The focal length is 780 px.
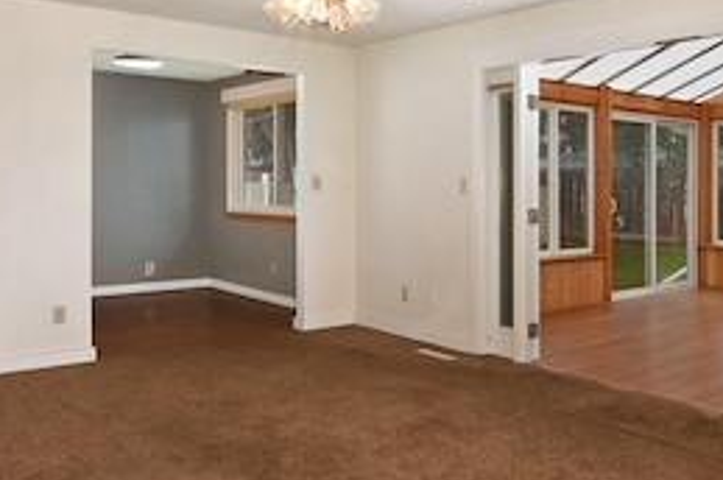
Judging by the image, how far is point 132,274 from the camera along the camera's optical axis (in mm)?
9159

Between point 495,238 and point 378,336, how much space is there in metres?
1.38

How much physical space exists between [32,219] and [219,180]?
3775mm

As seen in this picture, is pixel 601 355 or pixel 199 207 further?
pixel 199 207

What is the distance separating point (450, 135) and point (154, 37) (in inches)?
90.4

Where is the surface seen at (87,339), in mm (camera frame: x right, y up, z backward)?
(-1831, -651, -5772)

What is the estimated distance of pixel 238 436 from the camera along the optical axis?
13.2 feet

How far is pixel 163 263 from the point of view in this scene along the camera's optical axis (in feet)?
30.7

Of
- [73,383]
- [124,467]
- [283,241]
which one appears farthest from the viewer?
[283,241]

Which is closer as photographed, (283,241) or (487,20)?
(487,20)

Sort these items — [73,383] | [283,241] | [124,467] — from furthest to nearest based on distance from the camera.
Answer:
[283,241] → [73,383] → [124,467]

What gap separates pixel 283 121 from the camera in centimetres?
842

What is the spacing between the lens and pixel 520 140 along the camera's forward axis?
5489 millimetres

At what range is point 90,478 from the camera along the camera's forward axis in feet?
11.7

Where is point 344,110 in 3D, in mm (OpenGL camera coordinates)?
(-107, 1153, -6827)

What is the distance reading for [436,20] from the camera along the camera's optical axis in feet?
18.5

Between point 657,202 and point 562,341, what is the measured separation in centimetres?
354

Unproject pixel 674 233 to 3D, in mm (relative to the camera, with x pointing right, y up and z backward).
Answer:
(3837, 100, -9134)

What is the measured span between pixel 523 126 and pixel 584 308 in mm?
3123

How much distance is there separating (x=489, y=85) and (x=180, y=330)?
129 inches

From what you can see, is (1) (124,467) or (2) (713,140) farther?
(2) (713,140)

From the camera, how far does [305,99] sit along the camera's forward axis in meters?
6.62

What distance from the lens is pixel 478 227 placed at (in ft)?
18.4
